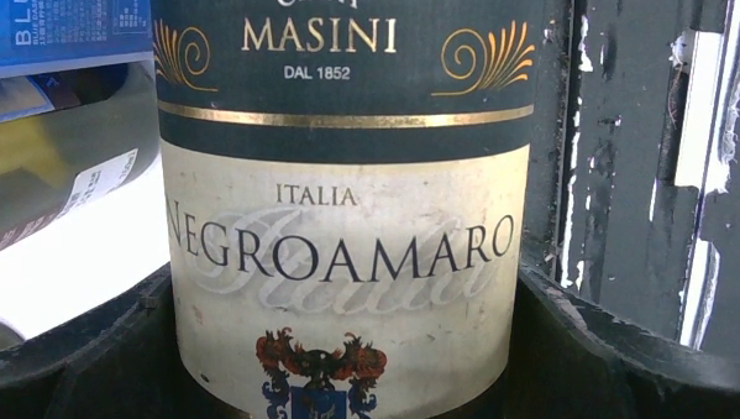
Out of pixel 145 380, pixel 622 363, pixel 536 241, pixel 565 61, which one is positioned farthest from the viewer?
pixel 536 241

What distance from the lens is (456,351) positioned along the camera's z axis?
91mm

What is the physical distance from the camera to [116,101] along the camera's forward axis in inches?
8.86

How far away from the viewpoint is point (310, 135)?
0.075m

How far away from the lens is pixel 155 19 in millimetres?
85

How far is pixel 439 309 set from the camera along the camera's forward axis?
0.087m

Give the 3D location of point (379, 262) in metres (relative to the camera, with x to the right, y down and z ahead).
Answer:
(0.001, 0.008, 0.081)

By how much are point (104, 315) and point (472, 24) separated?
0.079 m

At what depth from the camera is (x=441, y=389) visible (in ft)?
0.301

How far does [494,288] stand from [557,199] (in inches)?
7.29

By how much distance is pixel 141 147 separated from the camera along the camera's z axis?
24.6 cm

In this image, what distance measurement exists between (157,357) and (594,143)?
220 mm

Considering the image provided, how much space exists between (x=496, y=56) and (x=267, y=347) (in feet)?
0.189

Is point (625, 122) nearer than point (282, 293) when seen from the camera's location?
No

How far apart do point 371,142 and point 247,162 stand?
1.9 centimetres

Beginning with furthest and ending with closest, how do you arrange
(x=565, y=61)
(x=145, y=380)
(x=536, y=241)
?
(x=536, y=241) > (x=565, y=61) > (x=145, y=380)

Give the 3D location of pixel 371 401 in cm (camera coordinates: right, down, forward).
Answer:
(0.0, 3.1, 8.8)

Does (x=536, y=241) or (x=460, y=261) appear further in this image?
(x=536, y=241)

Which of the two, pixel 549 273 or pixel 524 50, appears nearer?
pixel 524 50

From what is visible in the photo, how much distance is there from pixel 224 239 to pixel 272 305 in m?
0.013

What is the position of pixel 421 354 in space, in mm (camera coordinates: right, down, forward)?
(8, 23, 88)

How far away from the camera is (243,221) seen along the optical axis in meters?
0.081

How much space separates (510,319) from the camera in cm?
10.6
